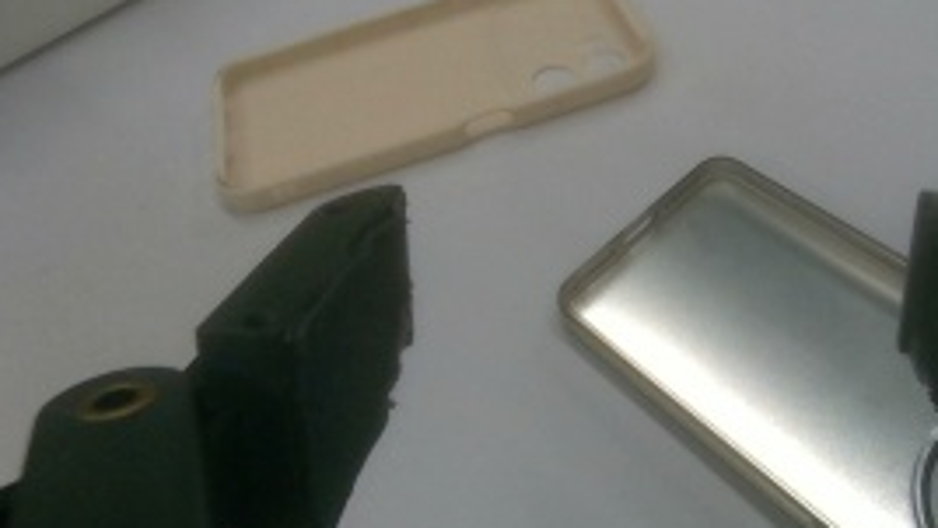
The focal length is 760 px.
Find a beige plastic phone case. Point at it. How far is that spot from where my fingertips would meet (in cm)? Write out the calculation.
Where the fingertips would meet: at (647, 225), depth ≈ 11.2 cm
Beige plastic phone case: at (488, 61), depth ≈ 30.8 cm
Ahead = object depth − fingertip depth = 30.8 − 11.2 = 19.6 cm
Right of the fingertips ≈ -4.9 cm
Down from the fingertips ≈ -5.5 cm
Total distance = √(ahead² + right² + down²) = √(19.6² + (-4.9)² + (-5.5)²) = 20.9 cm
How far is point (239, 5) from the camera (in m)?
0.357
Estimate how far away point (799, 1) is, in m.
0.313
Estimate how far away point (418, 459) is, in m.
0.204
